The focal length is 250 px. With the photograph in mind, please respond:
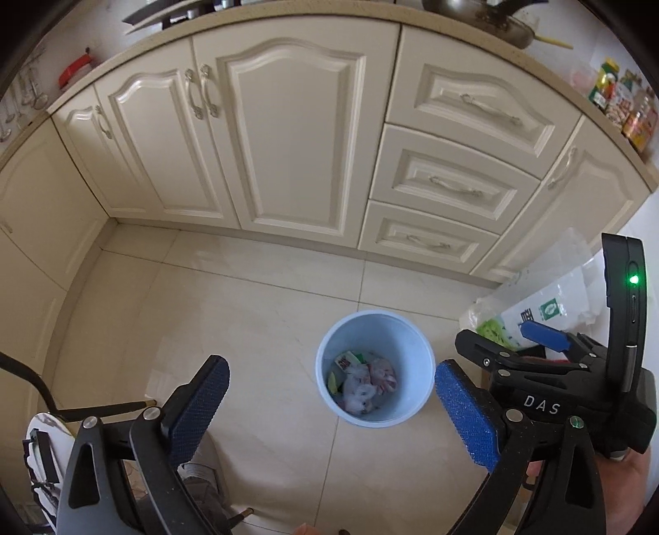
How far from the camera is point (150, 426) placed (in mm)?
55

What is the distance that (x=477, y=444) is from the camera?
63 millimetres

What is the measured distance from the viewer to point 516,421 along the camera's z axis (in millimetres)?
57
